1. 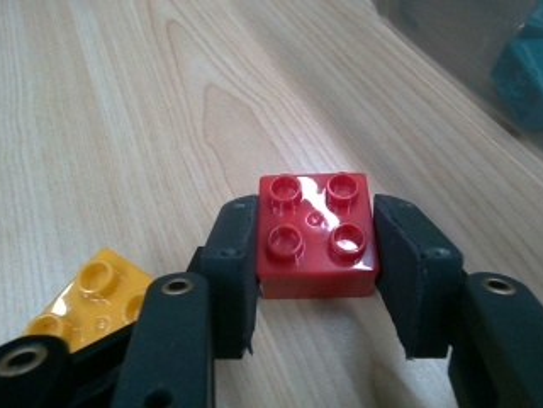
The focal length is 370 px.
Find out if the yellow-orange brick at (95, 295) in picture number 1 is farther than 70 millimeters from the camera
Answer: Yep.
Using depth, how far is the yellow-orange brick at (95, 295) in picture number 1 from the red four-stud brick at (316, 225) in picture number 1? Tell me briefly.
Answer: 57 millimeters or so.
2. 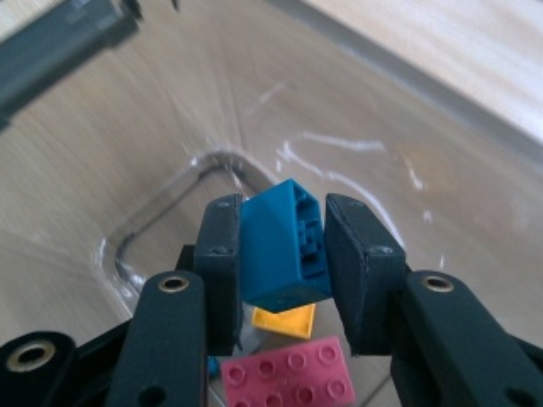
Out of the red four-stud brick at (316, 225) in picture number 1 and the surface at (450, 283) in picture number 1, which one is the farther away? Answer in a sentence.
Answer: I'd go with the red four-stud brick at (316, 225) in picture number 1.
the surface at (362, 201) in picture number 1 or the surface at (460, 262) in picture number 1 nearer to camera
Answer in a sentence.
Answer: The surface at (460, 262) in picture number 1 is nearer the lens.
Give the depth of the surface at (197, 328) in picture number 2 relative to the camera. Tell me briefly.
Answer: 57 millimeters, roughly.
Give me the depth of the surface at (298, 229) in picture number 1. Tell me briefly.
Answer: Close to 90 millimeters.
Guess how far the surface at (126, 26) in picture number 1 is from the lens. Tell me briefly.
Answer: Approximately 196 millimeters.
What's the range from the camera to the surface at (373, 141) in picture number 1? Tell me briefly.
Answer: Close to 138 millimeters.
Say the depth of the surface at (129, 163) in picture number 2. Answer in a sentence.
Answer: I'd say 265 millimeters.
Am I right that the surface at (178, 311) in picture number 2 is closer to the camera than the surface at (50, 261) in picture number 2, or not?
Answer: Yep.
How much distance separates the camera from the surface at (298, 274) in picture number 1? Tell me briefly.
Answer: Approximately 83 millimeters.
